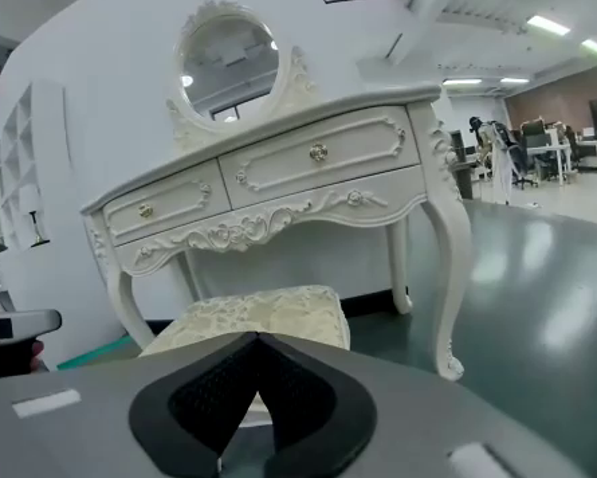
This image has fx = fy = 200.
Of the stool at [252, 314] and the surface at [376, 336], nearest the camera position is the stool at [252, 314].
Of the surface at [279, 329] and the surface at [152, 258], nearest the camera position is the surface at [279, 329].
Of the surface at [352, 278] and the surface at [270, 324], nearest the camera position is the surface at [270, 324].
